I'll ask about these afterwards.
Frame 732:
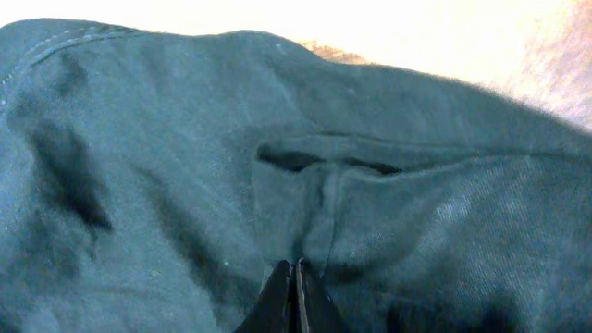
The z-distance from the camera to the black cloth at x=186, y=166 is 13 centimeters.
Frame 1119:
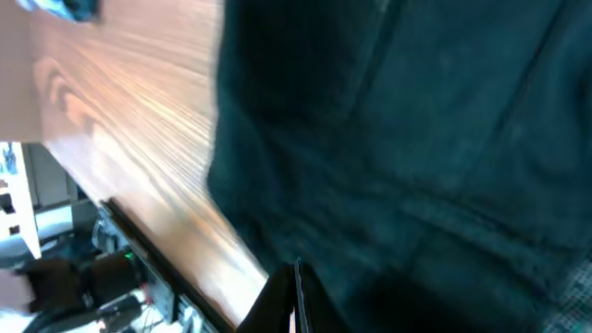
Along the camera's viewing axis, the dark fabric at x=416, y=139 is 18 centimeters out.
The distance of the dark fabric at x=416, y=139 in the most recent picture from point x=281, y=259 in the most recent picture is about 15 centimeters.
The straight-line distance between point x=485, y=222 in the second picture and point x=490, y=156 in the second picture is 4 centimeters.
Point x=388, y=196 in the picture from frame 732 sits 11 centimeters from the camera.
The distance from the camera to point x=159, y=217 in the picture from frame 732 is 12 centimeters.
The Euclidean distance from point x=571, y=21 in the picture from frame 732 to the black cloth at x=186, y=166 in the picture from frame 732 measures 14 centimeters.
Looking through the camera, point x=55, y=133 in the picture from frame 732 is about 12 centimeters away.
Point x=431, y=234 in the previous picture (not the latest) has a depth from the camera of 11 centimeters.
